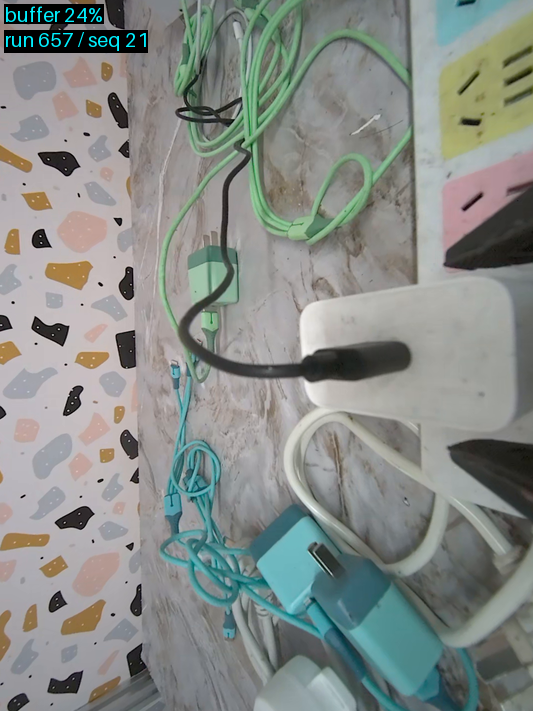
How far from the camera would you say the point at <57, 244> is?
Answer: 18.4 in
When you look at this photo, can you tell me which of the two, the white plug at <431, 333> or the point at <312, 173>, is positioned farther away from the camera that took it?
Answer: the point at <312, 173>
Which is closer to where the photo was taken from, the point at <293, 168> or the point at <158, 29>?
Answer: the point at <293, 168>
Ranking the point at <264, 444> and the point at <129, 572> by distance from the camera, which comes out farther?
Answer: the point at <129, 572>
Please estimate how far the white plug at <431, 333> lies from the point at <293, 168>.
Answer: 8.0 in
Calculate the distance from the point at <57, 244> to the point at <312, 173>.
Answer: 15.4 in
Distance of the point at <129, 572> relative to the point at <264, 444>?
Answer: 17.1 in
